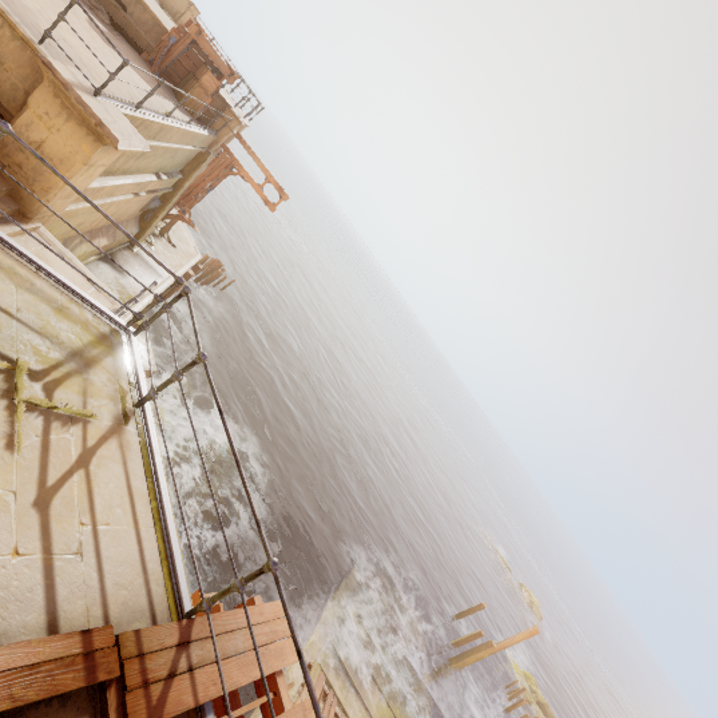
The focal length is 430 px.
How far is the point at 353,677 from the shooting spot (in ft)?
52.6

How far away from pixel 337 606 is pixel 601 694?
74.2 metres

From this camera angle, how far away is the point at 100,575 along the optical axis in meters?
3.11

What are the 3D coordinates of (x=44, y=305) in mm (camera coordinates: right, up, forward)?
(-3271, 551, 4294)

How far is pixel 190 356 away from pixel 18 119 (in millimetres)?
15903

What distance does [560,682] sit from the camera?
48.8m

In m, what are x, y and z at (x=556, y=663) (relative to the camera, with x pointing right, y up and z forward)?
(24.12, -37.49, 52.89)

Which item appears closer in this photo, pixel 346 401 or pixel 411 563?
pixel 411 563

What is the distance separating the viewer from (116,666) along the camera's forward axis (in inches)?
107

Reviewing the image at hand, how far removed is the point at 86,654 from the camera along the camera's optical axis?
2.60m

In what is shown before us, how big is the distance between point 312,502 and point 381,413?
30.3 meters

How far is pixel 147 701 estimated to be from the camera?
275cm

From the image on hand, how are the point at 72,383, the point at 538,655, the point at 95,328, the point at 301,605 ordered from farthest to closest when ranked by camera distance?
the point at 538,655
the point at 301,605
the point at 95,328
the point at 72,383

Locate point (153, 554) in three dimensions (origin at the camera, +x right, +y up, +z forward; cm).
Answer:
(-181, -171, 362)

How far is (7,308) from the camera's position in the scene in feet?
12.7

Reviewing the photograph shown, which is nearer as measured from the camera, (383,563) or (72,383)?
(72,383)

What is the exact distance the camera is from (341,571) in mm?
21992

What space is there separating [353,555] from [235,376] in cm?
1243

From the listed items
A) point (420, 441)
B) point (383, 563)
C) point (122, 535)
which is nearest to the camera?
point (122, 535)

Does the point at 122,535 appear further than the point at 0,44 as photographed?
No

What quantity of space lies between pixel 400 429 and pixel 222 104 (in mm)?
46507

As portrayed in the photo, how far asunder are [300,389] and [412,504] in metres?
16.8

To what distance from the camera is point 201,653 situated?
3311mm
